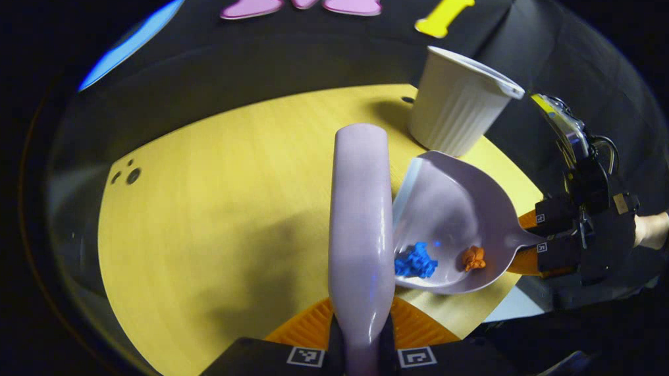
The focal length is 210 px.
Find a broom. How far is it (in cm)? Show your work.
Pixel: (360, 224)
Opposite edges: (328, 278), (394, 278)
Span in pixels = 394 - 328 = 66 px
True span ~ 3.5 cm
Distance from the camera = focal length * true span / span in pixels = 210 * 3.5 / 66 = 11.1 cm
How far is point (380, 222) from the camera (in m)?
0.12
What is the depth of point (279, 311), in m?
0.20
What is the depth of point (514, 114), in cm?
53.2
